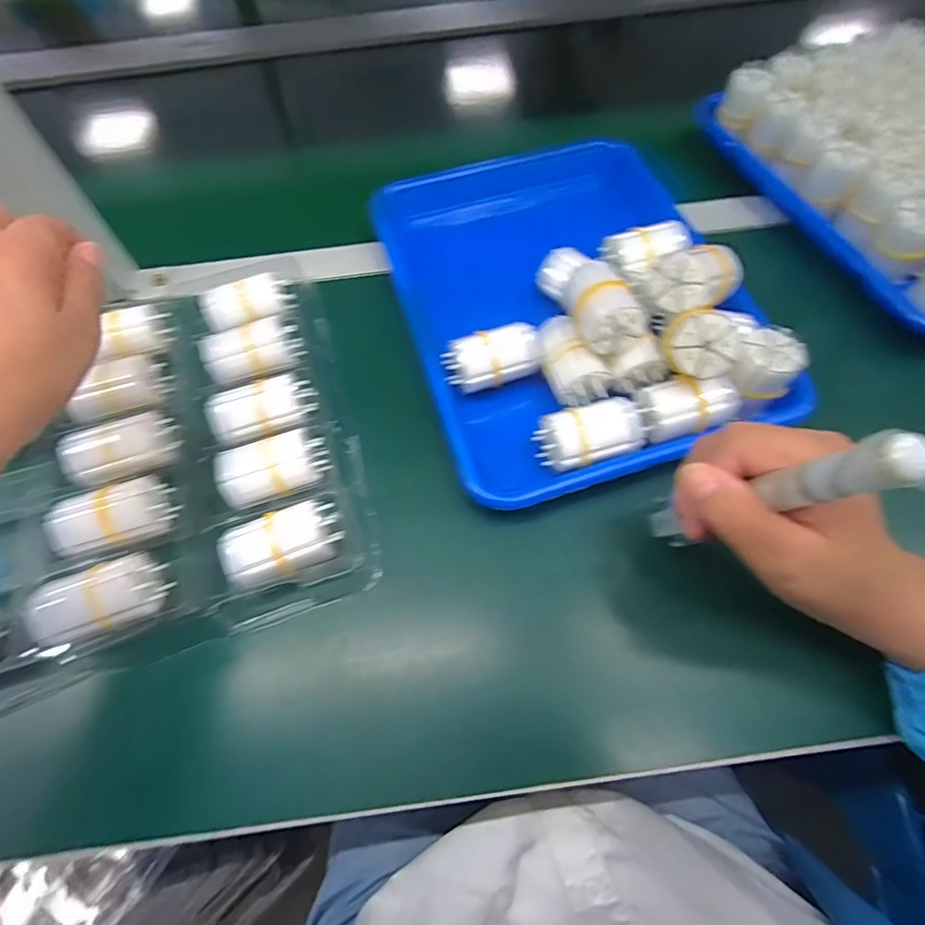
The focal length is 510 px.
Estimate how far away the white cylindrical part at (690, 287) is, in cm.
34.0
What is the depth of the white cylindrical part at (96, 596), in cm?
29.4
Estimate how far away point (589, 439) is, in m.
0.314
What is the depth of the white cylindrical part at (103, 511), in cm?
32.1
